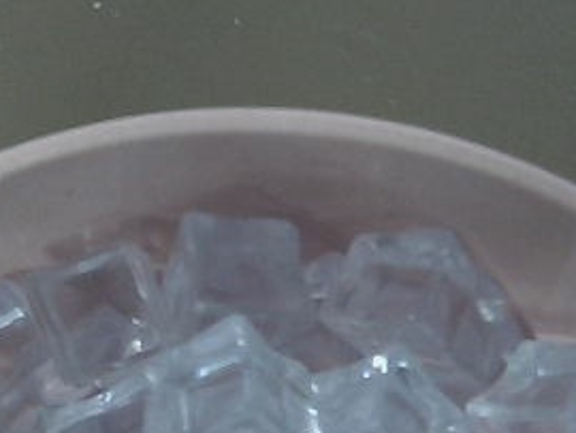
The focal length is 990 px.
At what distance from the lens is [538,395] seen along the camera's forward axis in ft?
0.579

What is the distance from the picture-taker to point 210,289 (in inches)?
6.94

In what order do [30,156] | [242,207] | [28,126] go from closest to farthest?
[30,156]
[242,207]
[28,126]

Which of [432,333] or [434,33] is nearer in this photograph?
[432,333]

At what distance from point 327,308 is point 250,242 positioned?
0.018m

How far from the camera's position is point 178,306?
0.177m

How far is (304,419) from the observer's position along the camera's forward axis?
0.562 ft

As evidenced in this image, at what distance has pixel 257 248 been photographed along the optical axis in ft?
0.585

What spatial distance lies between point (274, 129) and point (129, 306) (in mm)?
55

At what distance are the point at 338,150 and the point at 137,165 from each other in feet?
0.100

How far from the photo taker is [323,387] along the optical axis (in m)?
0.173

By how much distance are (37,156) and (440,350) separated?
0.080m

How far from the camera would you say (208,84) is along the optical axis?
239 millimetres

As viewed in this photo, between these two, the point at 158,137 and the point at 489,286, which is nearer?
the point at 158,137

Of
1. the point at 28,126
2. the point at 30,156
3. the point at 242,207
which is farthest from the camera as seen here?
the point at 28,126

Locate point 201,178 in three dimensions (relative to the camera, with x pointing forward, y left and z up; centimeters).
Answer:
(16.0, 1.4, 0.6)

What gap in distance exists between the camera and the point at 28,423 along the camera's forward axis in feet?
0.605

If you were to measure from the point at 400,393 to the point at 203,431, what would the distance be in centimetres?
3.5

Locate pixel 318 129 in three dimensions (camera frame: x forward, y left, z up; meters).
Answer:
(0.139, -0.004, 0.012)

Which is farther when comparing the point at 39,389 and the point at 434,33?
the point at 434,33

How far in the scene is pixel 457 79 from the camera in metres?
0.243

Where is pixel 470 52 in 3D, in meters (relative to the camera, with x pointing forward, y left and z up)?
(0.243, -0.044, 0.039)

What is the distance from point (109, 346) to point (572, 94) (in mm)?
131
